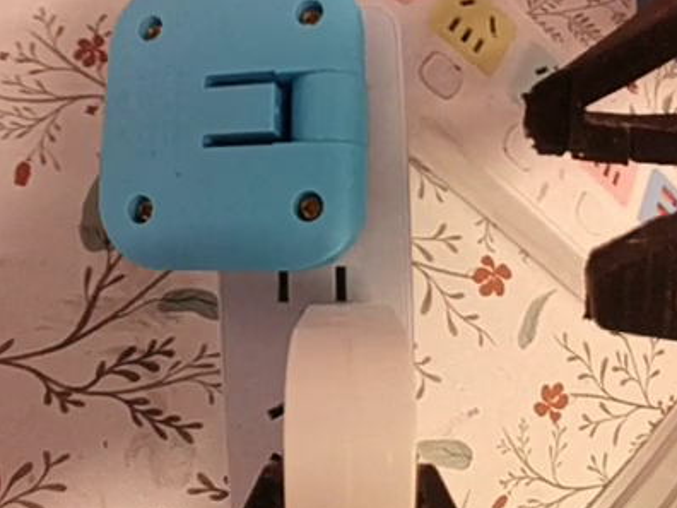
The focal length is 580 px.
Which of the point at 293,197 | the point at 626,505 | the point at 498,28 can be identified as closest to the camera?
the point at 293,197

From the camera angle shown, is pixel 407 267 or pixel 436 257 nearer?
pixel 407 267

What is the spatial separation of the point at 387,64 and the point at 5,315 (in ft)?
0.454

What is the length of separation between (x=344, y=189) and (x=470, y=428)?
147 mm

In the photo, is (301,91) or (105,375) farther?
(105,375)

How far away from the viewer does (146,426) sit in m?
0.177

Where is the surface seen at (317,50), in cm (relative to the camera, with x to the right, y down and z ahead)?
(-0.4, -4.0, 10.9)

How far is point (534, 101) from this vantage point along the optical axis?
0.127 meters

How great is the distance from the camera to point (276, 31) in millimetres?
110

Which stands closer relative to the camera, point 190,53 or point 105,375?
point 190,53

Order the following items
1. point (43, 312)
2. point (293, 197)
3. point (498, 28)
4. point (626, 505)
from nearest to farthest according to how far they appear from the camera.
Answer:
point (293, 197) < point (43, 312) < point (498, 28) < point (626, 505)

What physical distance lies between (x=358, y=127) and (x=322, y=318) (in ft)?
0.147

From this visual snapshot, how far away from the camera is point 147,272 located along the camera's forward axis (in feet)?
0.603

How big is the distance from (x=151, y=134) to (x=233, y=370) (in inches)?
2.10

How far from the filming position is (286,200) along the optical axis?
10.9 centimetres

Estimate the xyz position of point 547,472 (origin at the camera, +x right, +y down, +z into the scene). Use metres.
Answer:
(0.090, 0.097, 0.232)

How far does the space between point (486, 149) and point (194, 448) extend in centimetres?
14.5

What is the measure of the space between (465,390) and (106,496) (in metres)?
0.137

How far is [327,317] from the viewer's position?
84 mm

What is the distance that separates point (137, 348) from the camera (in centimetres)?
18.0

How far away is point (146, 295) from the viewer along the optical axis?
0.601ft

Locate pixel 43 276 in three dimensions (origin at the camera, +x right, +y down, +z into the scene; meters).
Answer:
(-0.094, 0.009, 0.171)

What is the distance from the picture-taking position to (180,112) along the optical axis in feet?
0.368
